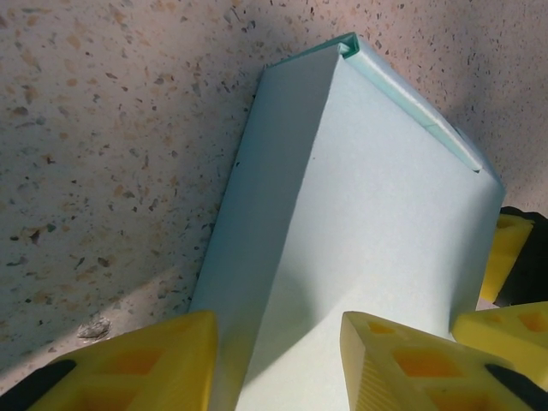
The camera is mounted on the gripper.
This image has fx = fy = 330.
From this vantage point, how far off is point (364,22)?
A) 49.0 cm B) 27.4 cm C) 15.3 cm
C
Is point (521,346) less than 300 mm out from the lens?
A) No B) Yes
B
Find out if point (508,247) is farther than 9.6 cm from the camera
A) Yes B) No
A
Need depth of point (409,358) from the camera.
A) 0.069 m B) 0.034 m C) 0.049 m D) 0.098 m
A
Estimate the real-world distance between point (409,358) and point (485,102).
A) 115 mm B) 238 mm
B
